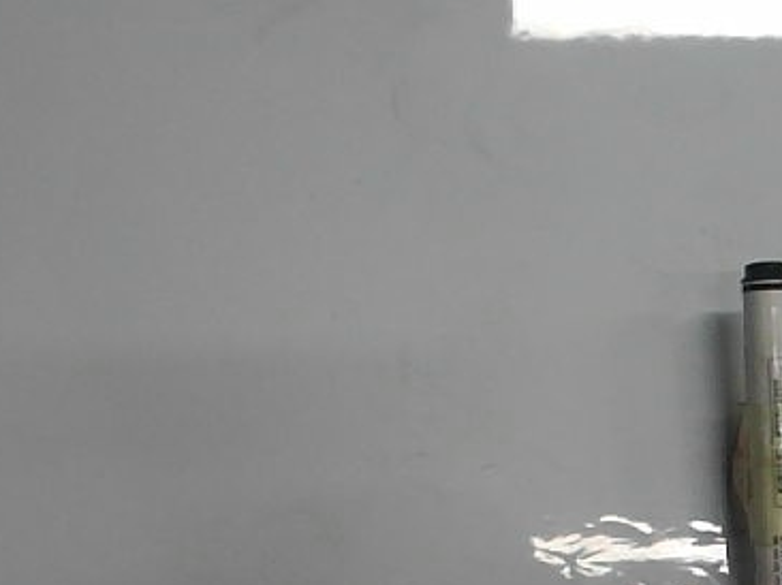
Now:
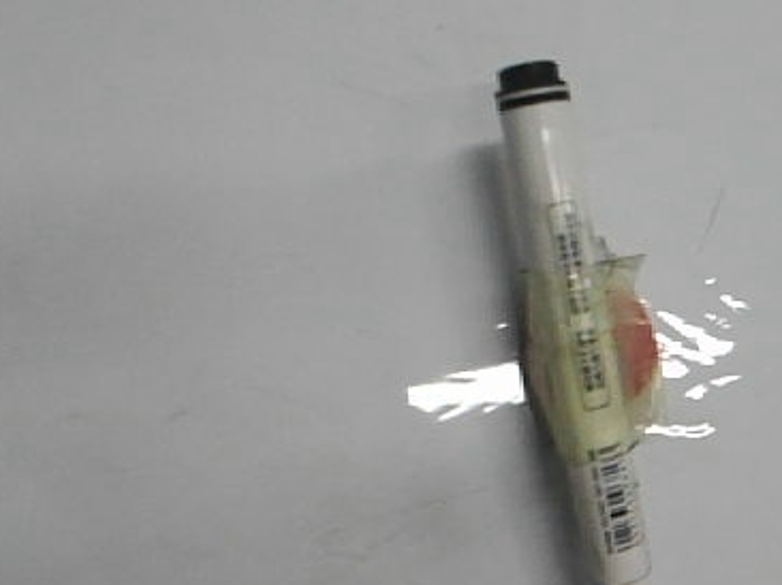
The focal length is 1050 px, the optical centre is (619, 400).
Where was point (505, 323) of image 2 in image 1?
[718, 441]
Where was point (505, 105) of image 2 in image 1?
[747, 288]
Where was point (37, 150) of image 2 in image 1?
[443, 280]
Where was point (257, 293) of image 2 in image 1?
[559, 393]
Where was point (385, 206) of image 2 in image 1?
[653, 347]
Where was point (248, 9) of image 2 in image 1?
[589, 209]
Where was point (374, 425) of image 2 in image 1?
[619, 497]
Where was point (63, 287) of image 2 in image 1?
[439, 369]
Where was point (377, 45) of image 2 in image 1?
[666, 241]
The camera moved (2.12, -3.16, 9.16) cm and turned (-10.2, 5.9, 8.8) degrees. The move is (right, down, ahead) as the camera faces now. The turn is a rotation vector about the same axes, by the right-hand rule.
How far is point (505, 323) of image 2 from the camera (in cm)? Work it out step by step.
In image 1: (718, 441)
Lens distortion: small
With the camera's turn undone = (718, 441) rotated by (10.2, -5.9, -8.8) degrees = (601, 246)
Disparity in x = 601 - 505 = 96 px
Pixels from centre = 601 - 619 = -18 px
Depth = (focal length * move right - pixels from centre * move ahead) / disparity = (1050 * 2.12 - (-18) * 9.16) / 96 = (2226 - (-164.88)) / 96 = 2390.88 / 96 = 24.9 cm
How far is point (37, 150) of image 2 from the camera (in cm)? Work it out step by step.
In image 1: (443, 280)
Lens distortion: too large to triangulate
Estimated depth: about 21.5 cm
